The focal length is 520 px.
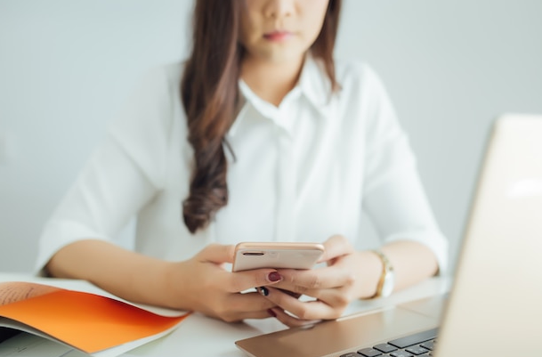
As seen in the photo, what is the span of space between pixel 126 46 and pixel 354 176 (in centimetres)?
88

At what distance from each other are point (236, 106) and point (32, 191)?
33.4 inches

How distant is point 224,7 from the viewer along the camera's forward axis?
1015 mm

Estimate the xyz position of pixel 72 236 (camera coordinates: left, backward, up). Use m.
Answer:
(0.34, -0.90, -0.10)

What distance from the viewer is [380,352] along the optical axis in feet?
1.76

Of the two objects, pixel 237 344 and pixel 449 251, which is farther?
pixel 449 251

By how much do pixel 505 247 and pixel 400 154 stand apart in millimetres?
857

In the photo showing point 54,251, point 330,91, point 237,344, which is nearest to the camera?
point 237,344

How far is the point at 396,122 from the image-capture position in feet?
4.07

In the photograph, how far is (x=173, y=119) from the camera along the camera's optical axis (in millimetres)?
1118

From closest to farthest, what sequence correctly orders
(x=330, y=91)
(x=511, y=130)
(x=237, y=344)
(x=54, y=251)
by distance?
1. (x=511, y=130)
2. (x=237, y=344)
3. (x=54, y=251)
4. (x=330, y=91)

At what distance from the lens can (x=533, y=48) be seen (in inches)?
62.0

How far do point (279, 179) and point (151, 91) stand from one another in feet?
1.10

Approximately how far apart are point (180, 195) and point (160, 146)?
0.11 meters

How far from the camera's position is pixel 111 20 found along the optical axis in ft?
5.25

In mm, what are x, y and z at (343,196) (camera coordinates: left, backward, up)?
(-161, -1148, -39)

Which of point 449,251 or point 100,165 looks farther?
point 449,251

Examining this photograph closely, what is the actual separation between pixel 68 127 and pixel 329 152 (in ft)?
2.91

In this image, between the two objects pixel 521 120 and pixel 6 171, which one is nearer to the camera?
pixel 521 120

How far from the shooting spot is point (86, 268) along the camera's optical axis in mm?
829

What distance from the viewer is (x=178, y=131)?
111 cm

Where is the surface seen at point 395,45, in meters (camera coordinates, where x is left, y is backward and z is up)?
(-0.41, -1.70, 0.43)

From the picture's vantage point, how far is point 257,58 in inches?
44.2
